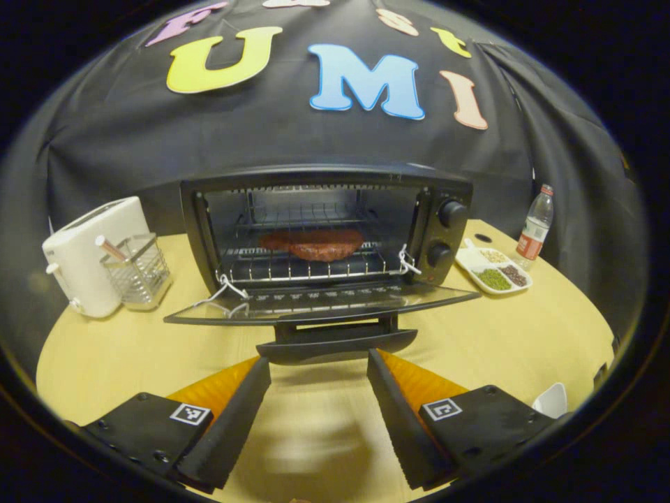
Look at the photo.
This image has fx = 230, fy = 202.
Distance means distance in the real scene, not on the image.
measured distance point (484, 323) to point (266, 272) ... 14.0 in
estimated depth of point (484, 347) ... 9.0 in
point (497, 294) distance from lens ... 12.6 in
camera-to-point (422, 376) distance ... 4.0 in
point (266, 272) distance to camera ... 13.2 in
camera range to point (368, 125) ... 21.2 in
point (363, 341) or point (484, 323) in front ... point (363, 341)
